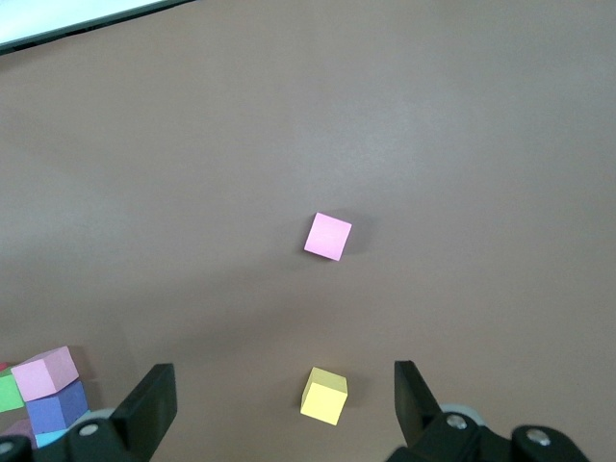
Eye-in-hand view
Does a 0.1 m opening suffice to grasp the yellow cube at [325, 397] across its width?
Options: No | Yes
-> Yes
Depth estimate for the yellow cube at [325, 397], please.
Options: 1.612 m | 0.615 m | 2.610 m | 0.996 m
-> 0.615 m
